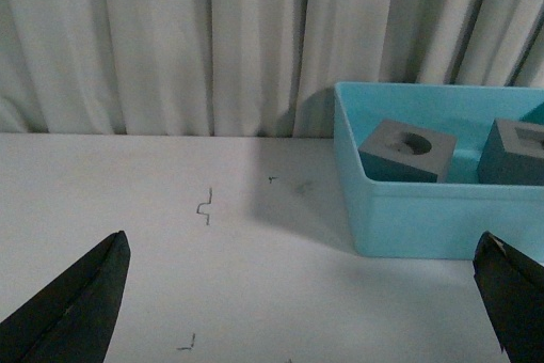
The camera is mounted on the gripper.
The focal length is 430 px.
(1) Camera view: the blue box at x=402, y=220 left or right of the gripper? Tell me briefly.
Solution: Measured against the claw, the blue box at x=402, y=220 lies right.
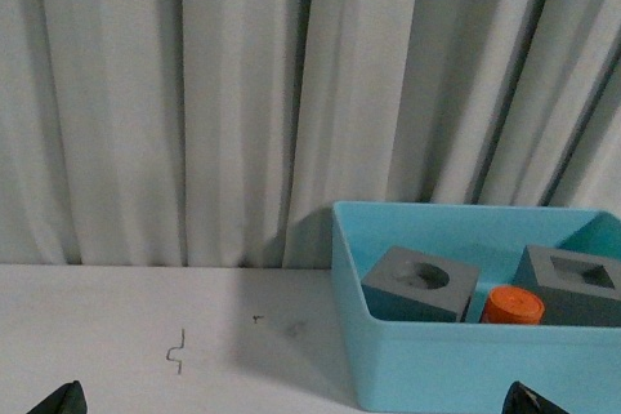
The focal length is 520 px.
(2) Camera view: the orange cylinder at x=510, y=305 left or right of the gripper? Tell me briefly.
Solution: Measured against the claw, the orange cylinder at x=510, y=305 lies right.
